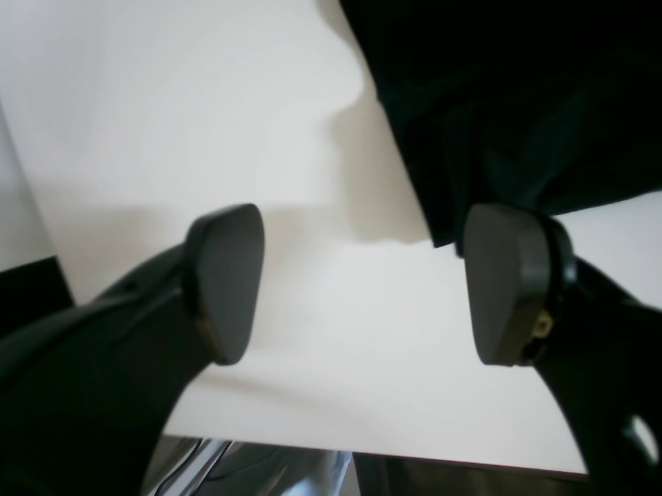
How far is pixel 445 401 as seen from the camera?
20.9cm

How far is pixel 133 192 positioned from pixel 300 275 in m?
0.128

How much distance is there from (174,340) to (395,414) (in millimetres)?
184

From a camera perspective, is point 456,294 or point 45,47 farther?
point 45,47

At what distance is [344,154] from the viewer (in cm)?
19.5

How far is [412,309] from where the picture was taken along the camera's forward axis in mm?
203

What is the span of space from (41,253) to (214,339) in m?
0.296

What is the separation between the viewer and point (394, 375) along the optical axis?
0.220 m

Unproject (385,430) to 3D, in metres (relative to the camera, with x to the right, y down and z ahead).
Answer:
(0.035, 0.117, 0.236)

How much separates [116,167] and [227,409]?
0.189m

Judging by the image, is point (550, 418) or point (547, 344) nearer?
point (547, 344)

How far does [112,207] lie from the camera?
275 mm

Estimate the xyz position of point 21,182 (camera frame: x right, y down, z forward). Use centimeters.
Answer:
(-22.0, -4.7, 29.5)

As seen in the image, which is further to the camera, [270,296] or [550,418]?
[270,296]

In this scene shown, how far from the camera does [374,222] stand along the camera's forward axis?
0.649ft

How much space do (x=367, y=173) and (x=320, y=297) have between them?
82 millimetres

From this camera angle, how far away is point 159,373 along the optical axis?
7.9 centimetres

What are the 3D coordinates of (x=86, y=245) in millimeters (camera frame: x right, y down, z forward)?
(-175, -2, 293)

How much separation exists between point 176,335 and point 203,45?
0.187 meters

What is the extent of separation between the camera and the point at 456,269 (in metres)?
0.184

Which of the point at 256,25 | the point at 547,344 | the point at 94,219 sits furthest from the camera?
the point at 94,219

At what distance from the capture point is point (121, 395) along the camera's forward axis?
72 millimetres

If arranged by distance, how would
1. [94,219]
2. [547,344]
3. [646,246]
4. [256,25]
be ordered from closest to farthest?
[547,344]
[646,246]
[256,25]
[94,219]
